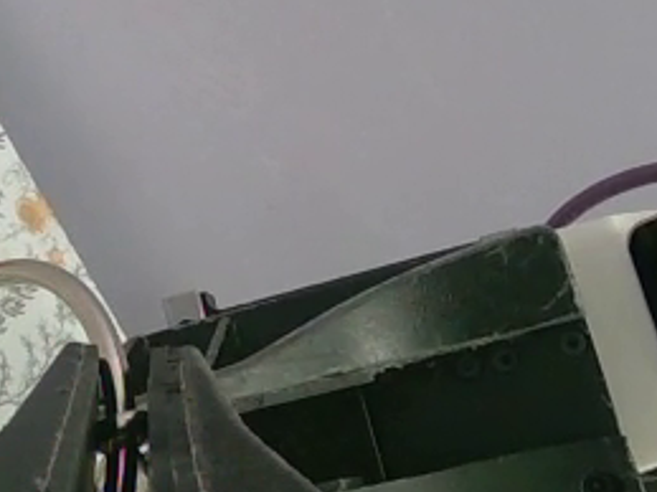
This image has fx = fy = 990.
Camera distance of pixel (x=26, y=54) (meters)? 0.745 m
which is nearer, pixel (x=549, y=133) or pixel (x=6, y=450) pixel (x=6, y=450)
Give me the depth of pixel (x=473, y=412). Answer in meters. 0.214 m
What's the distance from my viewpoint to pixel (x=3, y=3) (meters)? 0.735 m
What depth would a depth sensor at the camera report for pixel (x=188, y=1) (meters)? 0.713 m
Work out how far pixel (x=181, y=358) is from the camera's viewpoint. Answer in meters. 0.133 m
